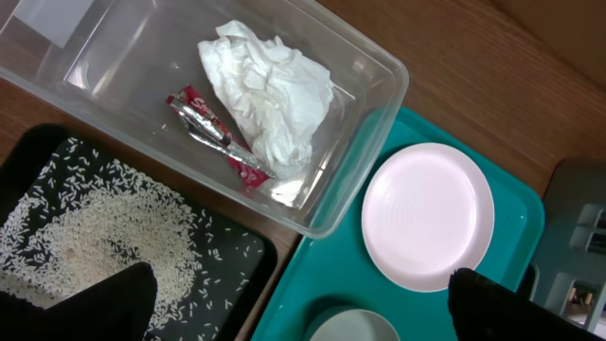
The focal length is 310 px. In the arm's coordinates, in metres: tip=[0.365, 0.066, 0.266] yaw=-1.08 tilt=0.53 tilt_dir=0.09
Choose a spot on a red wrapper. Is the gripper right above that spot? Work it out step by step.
Red wrapper: at (253, 176)
Going straight down, the gripper lands at: (258, 215)
Error right in the picture ≈ 0.000 m
Error up in the picture ≈ 0.034 m
Picture right, in the arm's axes = (cos(yaw), sin(yaw)) = (cos(-1.08), sin(-1.08)) = (0.471, -0.882)
Picture up, in the arm's axes = (-sin(yaw), cos(yaw)) = (0.882, 0.471)
Move = error right · picture right + error up · picture up = 0.000 · (0.471, -0.882) + 0.034 · (0.882, 0.471) = (0.030, 0.016) m
Goal = tip + move = (0.365, 0.066) + (0.030, 0.016) = (0.395, 0.082) m
Distance to move = √(0.030² + 0.016²) = 0.034 m
Lined up (within 0.02 m)? 0.034 ≥ 0.02, so no
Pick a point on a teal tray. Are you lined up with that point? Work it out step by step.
Teal tray: at (333, 278)
Going straight down, the gripper lands at: (258, 215)
Error right in the picture ≈ 0.101 m
Error up in the picture ≈ -0.089 m
Picture right, in the arm's axes = (cos(yaw), sin(yaw)) = (cos(-1.08), sin(-1.08)) = (0.471, -0.882)
Picture up, in the arm's axes = (-sin(yaw), cos(yaw)) = (0.882, 0.471)
Move = error right · picture right + error up · picture up = 0.101 · (0.471, -0.882) + (-0.089) · (0.882, 0.471) = (-0.031, -0.131) m
Goal = tip + move = (0.365, 0.066) + (-0.031, -0.131) = (0.334, -0.065) m
Distance to move = √((-0.031)² + (-0.131)²) = 0.135 m
Lined up (within 0.02 m)? 0.135 ≥ 0.02, so no
